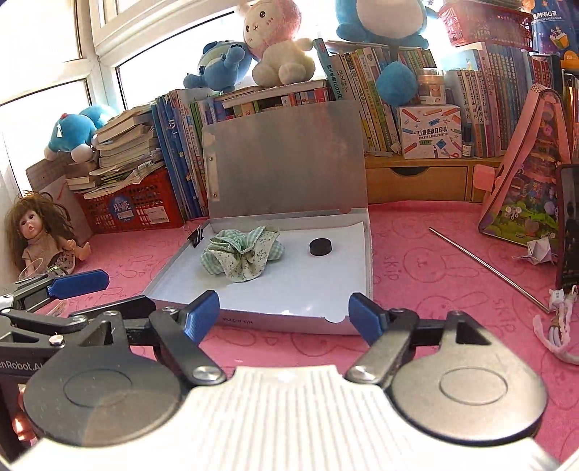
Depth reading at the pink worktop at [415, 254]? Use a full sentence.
The estimated depth of the pink worktop at [415, 254] from the camera is 35.9 centimetres.
